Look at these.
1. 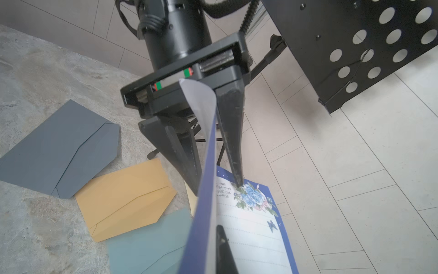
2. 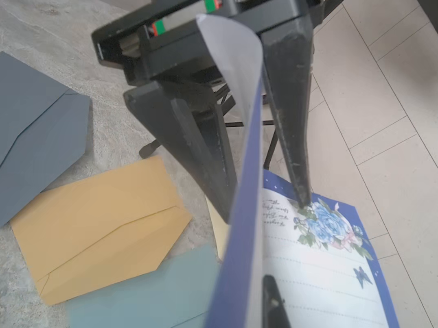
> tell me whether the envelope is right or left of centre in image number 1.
Left.
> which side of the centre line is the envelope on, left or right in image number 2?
Left.
